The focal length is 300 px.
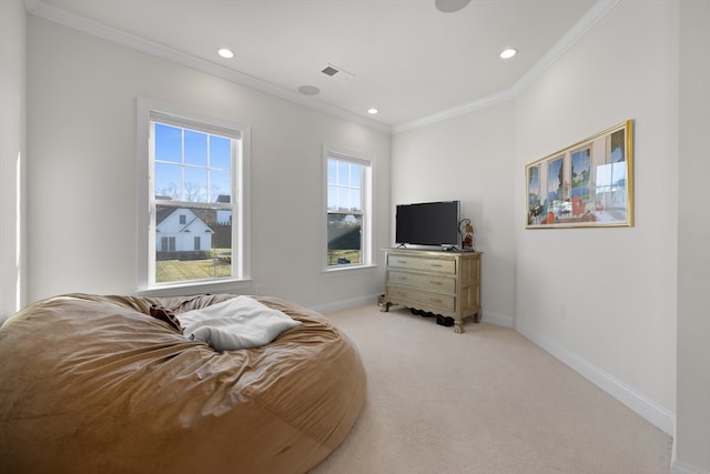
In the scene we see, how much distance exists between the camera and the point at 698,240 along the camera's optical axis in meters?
1.30

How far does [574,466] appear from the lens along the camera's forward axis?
55.6 inches

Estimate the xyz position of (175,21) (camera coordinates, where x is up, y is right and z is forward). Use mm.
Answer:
(1729, -1439, 2391)

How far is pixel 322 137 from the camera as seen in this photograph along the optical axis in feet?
13.0

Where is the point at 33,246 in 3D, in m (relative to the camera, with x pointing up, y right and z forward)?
(-0.07, -2.37, 2.20)

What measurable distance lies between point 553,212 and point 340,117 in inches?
112

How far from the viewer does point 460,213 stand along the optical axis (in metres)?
3.96

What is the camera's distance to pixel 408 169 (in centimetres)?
460

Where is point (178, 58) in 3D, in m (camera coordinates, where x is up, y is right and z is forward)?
(1.69, -1.67, 2.81)

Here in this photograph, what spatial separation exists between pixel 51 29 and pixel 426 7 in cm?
283

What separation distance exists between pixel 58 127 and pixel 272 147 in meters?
1.79

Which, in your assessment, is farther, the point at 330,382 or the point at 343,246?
the point at 343,246

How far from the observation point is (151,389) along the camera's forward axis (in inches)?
43.0

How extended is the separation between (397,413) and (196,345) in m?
1.22

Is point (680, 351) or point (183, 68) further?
point (183, 68)

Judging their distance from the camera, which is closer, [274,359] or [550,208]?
[274,359]

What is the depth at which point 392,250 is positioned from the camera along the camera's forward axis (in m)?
4.15

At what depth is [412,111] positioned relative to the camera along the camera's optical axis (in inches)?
163

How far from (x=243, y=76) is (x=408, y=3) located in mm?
1895

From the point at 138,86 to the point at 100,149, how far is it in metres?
0.65

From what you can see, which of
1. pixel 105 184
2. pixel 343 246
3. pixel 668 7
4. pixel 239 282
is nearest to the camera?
pixel 668 7

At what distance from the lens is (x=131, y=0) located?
2168 mm

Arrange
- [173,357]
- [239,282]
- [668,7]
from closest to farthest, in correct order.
[173,357]
[668,7]
[239,282]
